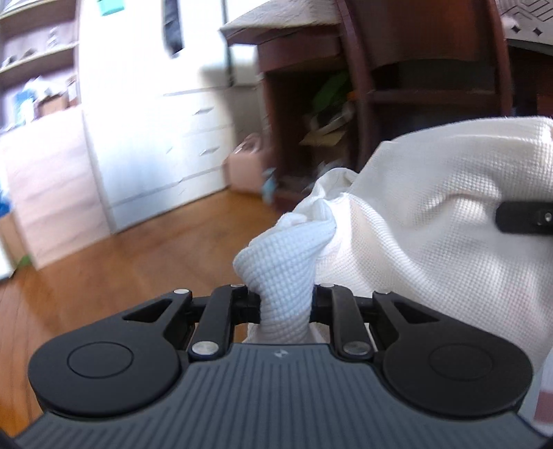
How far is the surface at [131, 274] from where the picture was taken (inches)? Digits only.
28.6
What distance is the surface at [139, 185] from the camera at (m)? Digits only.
1.046
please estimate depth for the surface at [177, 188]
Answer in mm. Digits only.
1194
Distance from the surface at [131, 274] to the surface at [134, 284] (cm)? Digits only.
7.2
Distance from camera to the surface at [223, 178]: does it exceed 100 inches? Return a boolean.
false
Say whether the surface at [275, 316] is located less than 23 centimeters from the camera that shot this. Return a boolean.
true
